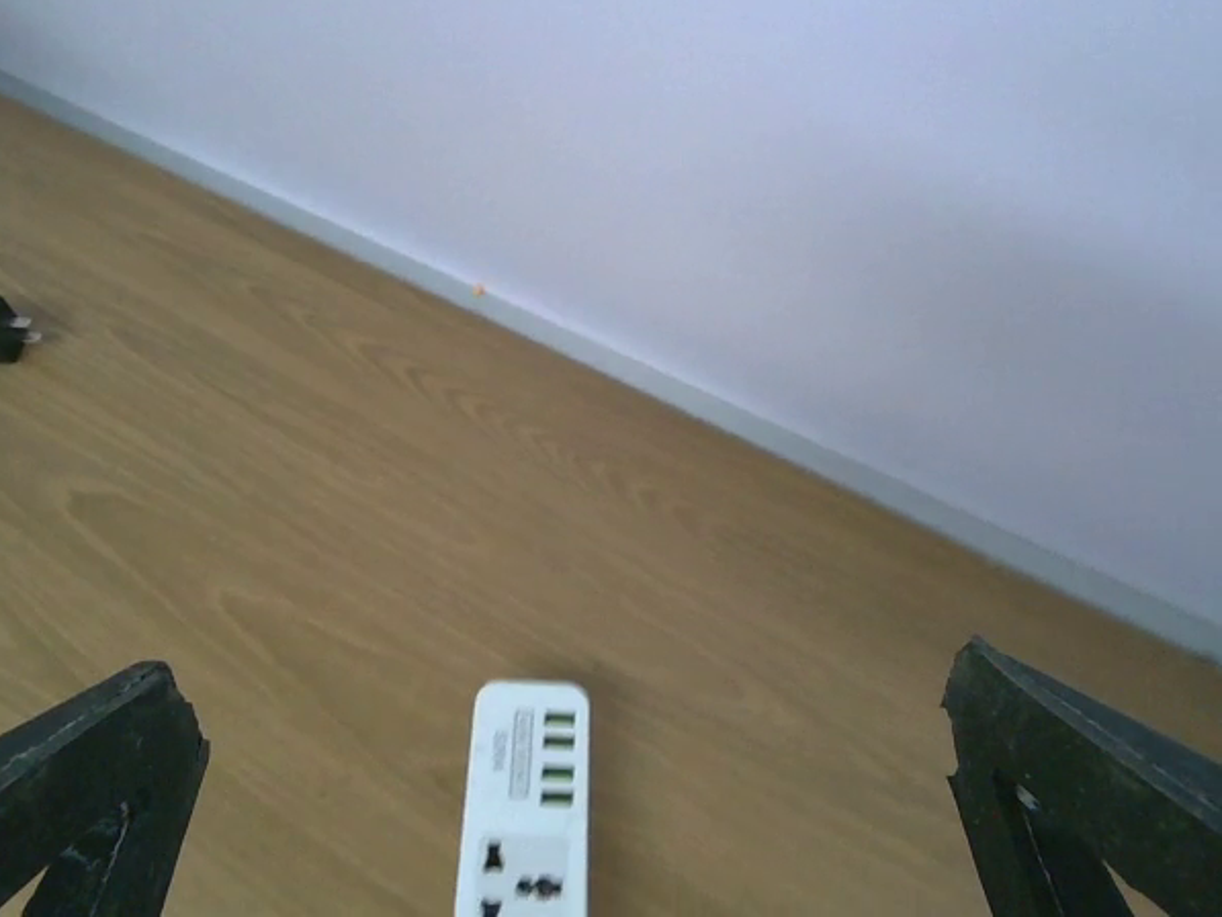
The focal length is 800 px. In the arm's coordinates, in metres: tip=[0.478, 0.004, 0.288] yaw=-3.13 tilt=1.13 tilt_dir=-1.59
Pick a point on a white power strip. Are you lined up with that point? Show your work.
White power strip: pixel (522, 860)
Going straight down, the gripper lands: below the image
Offset right in the image ≈ -0.006 m
Offset up in the image ≈ 0.026 m
Image right, in the arm's axes = (cos(yaw), sin(yaw)) = (cos(-3.13), sin(-3.13)) = (-1.000, -0.012)
Image up, in the arm's axes = (-sin(yaw), cos(yaw)) = (0.012, -1.000)
Move = offset right × image right + offset up × image up = -0.006 × (-1.000, -0.012) + 0.026 × (0.012, -1.000) = (0.006, -0.026) m
Goal = tip + move = (0.478, 0.004) + (0.006, -0.026) = (0.484, -0.022) m
Distance to move = √(0.006² + (-0.026)²) = 0.027 m
Lined up (within 0.02 m)? 0.027 ≥ 0.02, so no
